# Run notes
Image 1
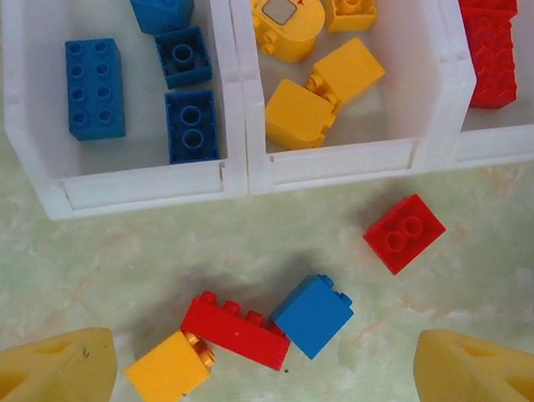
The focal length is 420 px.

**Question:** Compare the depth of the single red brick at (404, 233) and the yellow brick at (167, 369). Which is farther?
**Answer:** the single red brick

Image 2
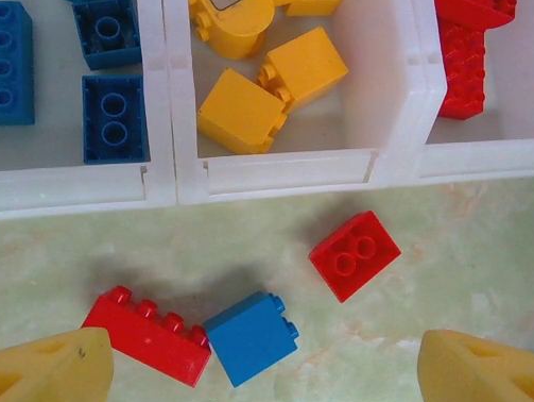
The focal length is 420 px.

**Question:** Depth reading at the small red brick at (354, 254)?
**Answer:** about 0.246 m

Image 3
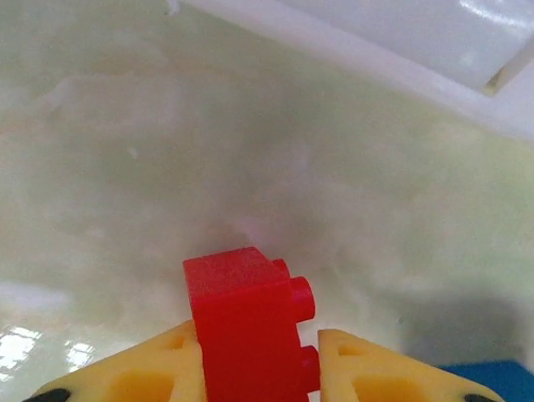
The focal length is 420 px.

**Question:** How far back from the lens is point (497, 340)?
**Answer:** about 0.126 m

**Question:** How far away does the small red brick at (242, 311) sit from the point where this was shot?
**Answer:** about 0.083 m

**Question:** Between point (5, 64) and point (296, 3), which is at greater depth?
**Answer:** point (5, 64)

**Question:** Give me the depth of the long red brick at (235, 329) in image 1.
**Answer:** about 0.246 m

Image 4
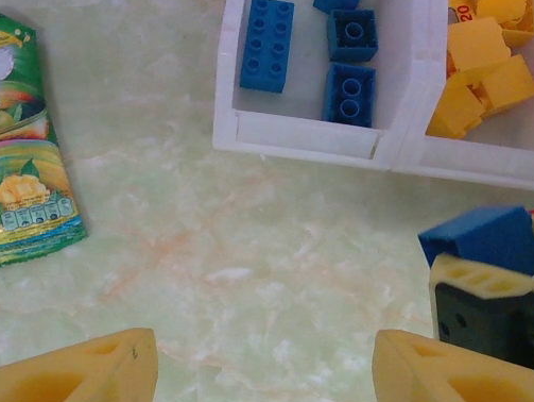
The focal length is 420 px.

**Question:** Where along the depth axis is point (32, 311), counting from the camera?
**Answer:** about 0.270 m

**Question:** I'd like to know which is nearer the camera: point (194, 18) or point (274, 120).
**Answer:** point (274, 120)

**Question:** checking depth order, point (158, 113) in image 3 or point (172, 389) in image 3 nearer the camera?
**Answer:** point (172, 389) in image 3

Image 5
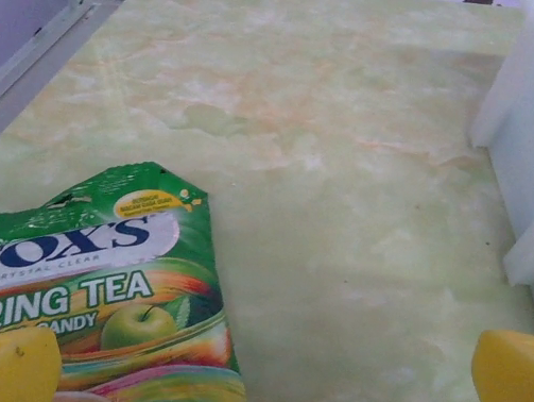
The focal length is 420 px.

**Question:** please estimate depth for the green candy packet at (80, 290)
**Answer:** about 0.147 m

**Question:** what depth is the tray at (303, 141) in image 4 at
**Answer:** about 0.269 m

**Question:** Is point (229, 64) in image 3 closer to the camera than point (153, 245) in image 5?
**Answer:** yep

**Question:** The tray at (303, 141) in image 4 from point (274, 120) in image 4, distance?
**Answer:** about 0.024 m

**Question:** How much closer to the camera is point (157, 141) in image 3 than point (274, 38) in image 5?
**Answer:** 0.214 m

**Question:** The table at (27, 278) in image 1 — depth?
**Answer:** about 0.267 m

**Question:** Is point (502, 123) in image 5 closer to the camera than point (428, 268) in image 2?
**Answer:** yep

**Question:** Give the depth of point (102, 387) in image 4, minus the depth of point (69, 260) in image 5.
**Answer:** -0.092 m

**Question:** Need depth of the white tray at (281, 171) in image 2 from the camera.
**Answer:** about 0.220 m

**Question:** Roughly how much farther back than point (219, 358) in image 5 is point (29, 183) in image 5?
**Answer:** about 0.073 m

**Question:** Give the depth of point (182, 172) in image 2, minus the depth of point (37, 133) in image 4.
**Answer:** -0.067 m

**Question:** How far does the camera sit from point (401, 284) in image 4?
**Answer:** about 0.298 m

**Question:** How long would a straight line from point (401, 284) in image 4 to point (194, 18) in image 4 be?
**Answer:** about 0.252 m

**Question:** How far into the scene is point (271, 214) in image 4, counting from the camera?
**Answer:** about 0.297 m

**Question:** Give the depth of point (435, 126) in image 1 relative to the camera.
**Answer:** about 0.250 m

